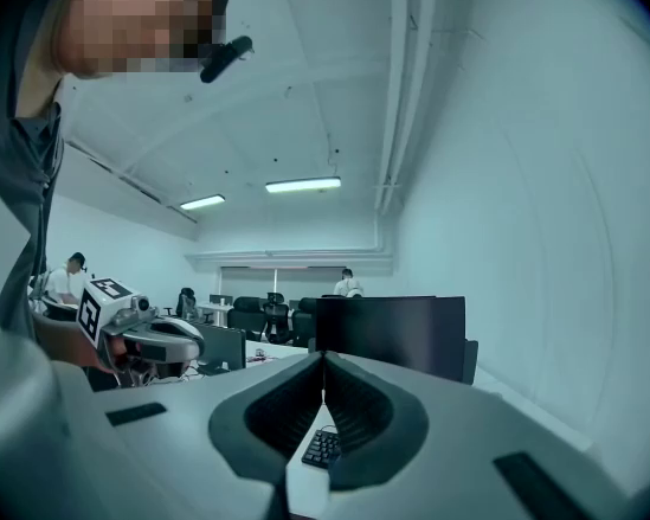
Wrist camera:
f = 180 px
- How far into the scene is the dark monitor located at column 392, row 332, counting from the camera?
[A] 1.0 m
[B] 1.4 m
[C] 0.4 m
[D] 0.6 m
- D
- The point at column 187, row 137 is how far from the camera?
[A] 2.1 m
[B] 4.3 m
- A
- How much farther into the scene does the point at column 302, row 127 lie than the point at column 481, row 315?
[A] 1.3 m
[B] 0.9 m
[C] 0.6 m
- A
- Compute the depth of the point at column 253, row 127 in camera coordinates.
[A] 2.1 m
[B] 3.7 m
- A
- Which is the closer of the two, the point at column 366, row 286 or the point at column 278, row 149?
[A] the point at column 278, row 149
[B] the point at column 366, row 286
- A
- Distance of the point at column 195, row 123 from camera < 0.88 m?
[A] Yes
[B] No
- B
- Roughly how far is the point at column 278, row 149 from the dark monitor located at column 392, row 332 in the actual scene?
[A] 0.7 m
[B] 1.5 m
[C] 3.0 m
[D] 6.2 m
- C
